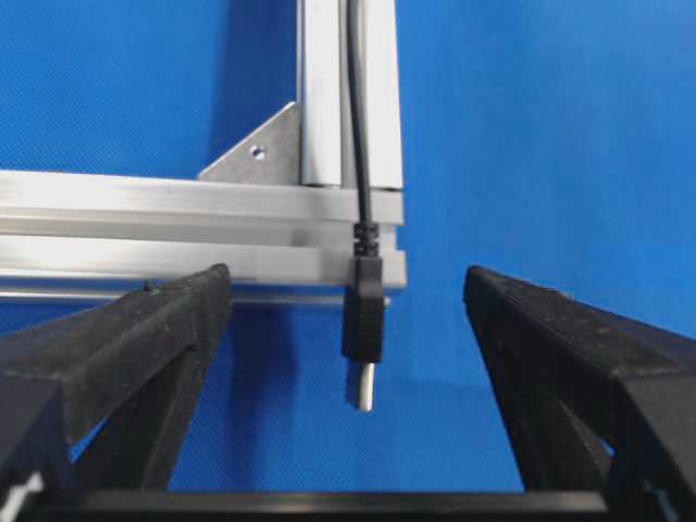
> Estimate the distance from the camera to the spot at pixel column 107, row 102. In inches, please.
~8.3 inches
> How far would I have to move to get from the spot at pixel column 107, row 102 to the spot at pixel column 410, row 113 in a straight line? In inches, please.
~3.8 inches
> how far away is the spot at pixel column 410, row 113 from the camera in this shot
In inches, please.
~9.1 inches
> I'd like the distance from the camera to the spot at pixel column 546, row 463. In inches, please.
~4.6 inches
> ok so the spot at pixel column 383, row 159 and the spot at pixel column 82, row 20, which one is further away from the camera in this shot
the spot at pixel column 82, row 20
> Checking: how far is the spot at pixel column 383, row 159 from the spot at pixel column 546, row 463? In inches, please.
~3.8 inches
> Need depth of the spot at pixel column 666, row 438 from the camera. In inches, please.
~2.9 inches
> Checking: how far is the spot at pixel column 311, row 380 from my camera right now? In inches, please.
~7.6 inches
